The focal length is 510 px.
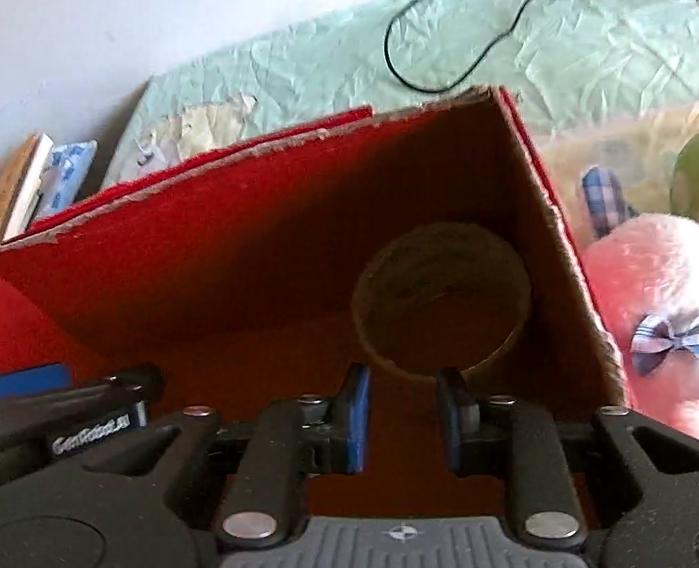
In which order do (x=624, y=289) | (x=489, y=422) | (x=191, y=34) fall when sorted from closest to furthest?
(x=489, y=422), (x=624, y=289), (x=191, y=34)

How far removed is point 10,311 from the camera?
26.0 cm

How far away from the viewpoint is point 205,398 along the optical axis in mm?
300

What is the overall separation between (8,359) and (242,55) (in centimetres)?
43.0

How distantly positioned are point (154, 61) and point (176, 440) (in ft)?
2.06

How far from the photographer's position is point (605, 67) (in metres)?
0.36

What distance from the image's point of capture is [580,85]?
0.36m

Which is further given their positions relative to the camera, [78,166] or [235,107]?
[78,166]

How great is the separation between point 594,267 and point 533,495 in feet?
0.55

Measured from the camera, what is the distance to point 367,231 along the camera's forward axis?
0.25 metres

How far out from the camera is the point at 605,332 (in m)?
0.12

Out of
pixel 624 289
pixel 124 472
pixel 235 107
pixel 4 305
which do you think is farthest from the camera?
pixel 235 107

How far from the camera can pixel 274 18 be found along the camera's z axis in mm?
550

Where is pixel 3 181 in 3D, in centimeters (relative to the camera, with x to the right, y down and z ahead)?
(-41.3, -11.1, 50.0)

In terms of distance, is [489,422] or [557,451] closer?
[557,451]

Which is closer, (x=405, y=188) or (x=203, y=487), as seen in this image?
(x=203, y=487)

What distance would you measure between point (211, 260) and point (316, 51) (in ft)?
1.10

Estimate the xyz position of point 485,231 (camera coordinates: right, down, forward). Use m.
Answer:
(0.064, -0.024, 0.236)

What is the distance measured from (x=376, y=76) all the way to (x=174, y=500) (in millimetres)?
435

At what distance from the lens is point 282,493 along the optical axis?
0.07 meters

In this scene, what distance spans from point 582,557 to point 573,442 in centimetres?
3.5

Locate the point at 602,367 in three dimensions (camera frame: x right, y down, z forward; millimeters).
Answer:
(63, 22, 118)

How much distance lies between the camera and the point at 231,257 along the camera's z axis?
25.7 centimetres
